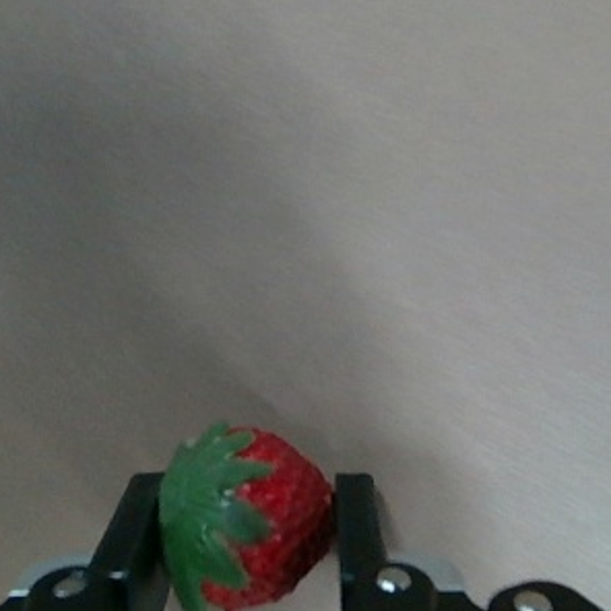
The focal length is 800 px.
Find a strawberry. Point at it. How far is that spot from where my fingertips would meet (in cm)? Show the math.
Where the fingertips would meet: at (251, 519), depth ≈ 16.4 cm
Strawberry: at (246, 519), depth ≈ 13.7 cm
Forward = object depth - fingertip depth = 13.7 - 16.4 = -2.7 cm
Right of the fingertips ≈ 0.1 cm
Down from the fingertips ≈ -1.0 cm
Distance = √(forward² + right² + down²) = √((-2.7)² + 0.1² + (-1.0)²) = 2.9 cm
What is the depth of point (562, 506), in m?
0.157
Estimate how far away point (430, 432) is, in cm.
16.0
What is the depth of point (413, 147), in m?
0.167
